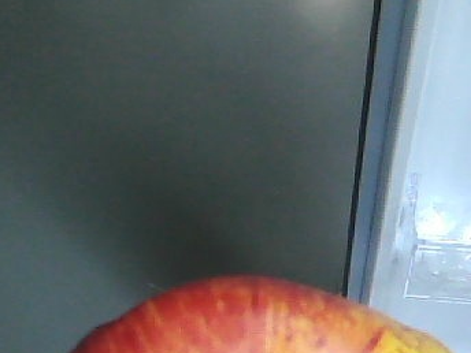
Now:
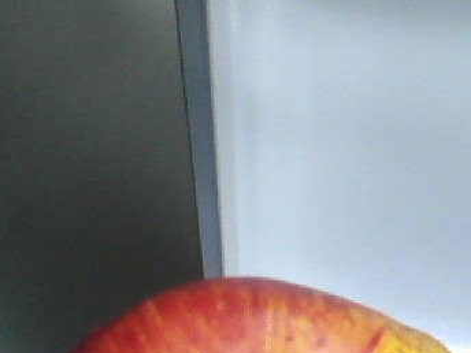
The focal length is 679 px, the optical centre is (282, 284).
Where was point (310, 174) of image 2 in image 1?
[470, 61]
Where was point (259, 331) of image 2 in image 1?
moved
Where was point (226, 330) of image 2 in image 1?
moved
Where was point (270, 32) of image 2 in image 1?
out of view
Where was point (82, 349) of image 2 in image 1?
on the gripper
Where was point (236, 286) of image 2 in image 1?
moved
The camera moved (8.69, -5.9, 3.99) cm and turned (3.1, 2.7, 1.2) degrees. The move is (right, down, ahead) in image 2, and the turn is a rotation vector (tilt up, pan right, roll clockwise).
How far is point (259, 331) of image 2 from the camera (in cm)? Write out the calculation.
Same point in image 1: it moved, so can't triangulate
Estimated depth: about 8.8 cm
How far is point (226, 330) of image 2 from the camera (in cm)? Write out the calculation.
Same point in image 1: it moved, so can't triangulate
Estimated depth: about 8.8 cm
